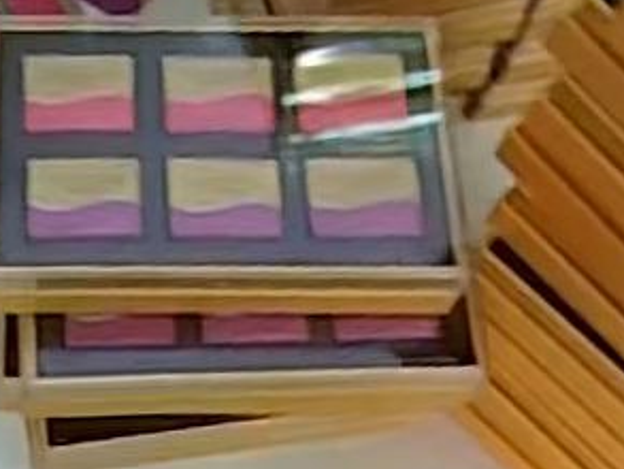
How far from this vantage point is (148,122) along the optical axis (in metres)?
0.466

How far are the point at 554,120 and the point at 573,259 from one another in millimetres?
59

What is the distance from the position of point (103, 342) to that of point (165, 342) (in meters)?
0.022

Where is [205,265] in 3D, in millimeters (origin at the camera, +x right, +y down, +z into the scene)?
(-37, 11, 454)

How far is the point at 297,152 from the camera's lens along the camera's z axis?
0.473m

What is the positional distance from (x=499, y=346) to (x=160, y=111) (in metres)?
0.179

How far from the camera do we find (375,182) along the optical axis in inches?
18.54

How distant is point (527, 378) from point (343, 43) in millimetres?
160

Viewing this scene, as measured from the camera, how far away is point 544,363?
0.539 metres

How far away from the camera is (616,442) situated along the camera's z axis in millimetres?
538

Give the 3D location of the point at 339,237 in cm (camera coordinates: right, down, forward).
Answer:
(0.9, 0.1, 46.3)

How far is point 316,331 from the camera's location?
18.81 inches

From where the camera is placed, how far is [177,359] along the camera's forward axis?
1.546 feet

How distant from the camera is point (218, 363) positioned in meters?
0.475

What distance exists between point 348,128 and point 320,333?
0.244ft

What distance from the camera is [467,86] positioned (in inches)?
25.89

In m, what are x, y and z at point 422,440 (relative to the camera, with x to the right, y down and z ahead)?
(0.049, 0.094, 0.607)
